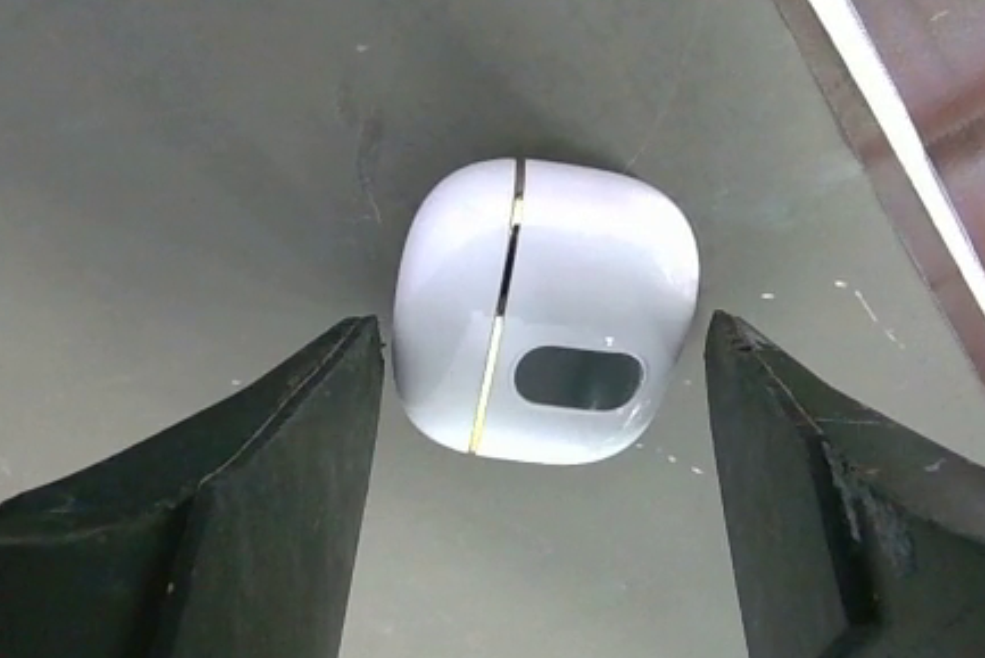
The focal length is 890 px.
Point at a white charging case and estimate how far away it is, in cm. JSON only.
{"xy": [551, 276], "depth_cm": 12.5}
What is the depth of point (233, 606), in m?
0.080
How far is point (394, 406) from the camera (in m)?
0.172
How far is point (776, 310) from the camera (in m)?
0.156
